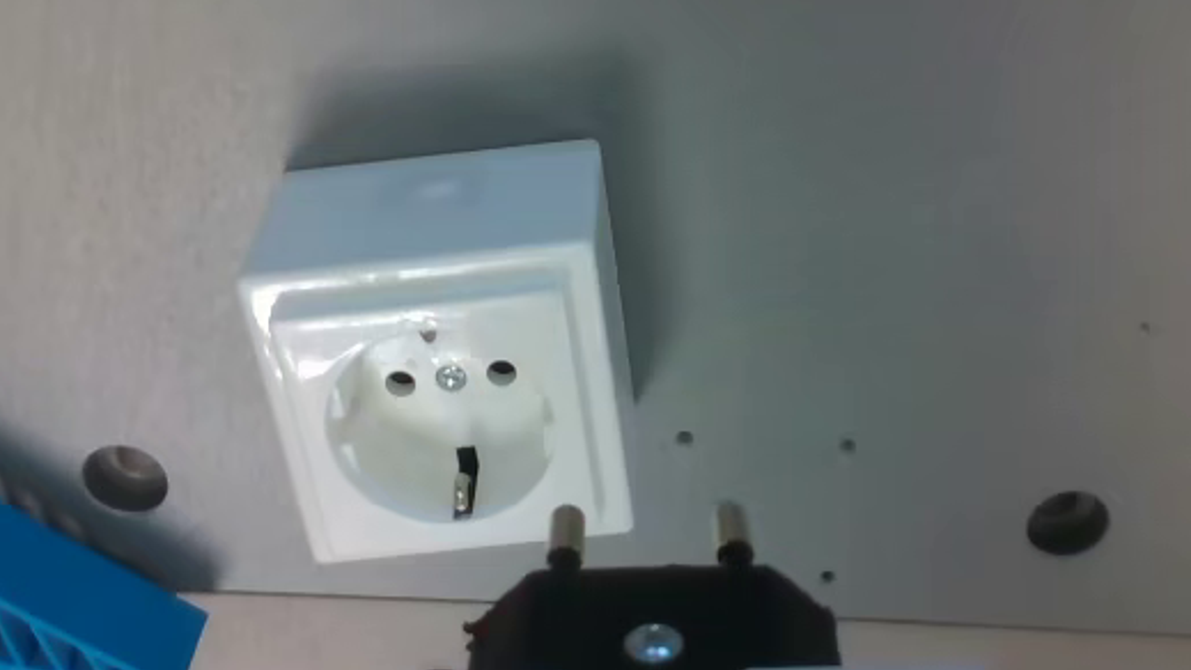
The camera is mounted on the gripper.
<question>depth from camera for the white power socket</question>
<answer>25.5 cm</answer>
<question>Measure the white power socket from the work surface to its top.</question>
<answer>5.1 cm</answer>
